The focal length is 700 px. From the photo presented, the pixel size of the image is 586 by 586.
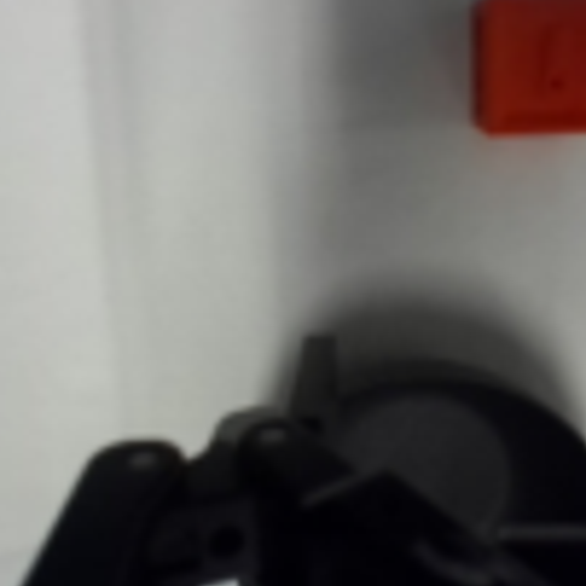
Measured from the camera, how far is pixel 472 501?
37.1 centimetres

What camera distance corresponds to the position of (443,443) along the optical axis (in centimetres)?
36.4

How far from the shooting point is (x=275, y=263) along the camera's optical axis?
353mm

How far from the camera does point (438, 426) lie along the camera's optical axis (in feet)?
1.187

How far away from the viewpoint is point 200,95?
33.5cm

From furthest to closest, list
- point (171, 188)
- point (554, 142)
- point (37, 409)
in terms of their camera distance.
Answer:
point (37, 409) → point (171, 188) → point (554, 142)

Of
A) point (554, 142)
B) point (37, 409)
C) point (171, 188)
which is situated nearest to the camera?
point (554, 142)

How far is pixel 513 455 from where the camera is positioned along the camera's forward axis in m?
0.358

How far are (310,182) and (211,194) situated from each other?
0.048 meters

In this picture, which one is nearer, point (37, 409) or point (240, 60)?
point (240, 60)

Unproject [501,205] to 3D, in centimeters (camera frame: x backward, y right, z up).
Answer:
(-32.9, 10.1, 4.2)

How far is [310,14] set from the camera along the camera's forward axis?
0.317m

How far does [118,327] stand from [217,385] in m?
0.057

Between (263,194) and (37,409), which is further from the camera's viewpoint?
(37,409)

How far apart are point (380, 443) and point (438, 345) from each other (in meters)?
0.061

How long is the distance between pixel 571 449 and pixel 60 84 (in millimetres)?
289

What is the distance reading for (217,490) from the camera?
10.7 centimetres

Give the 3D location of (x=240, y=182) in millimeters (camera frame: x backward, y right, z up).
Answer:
(-344, -24, 53)

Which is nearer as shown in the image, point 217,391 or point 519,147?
point 519,147

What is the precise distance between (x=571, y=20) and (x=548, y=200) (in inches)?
3.62

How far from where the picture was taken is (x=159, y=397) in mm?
382

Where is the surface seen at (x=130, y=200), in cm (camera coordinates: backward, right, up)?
(-35.4, -7.7, 4.5)

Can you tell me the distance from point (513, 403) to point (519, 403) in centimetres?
1.3
